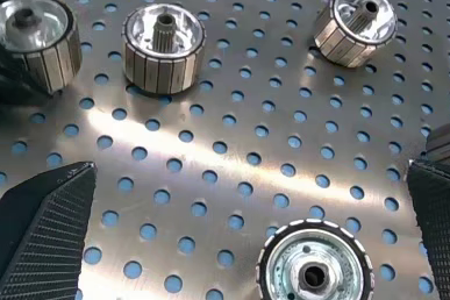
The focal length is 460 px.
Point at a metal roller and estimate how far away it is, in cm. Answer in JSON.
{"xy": [164, 36], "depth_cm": 20.4}
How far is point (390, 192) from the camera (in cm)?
21.4
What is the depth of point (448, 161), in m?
0.210
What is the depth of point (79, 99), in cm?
21.2
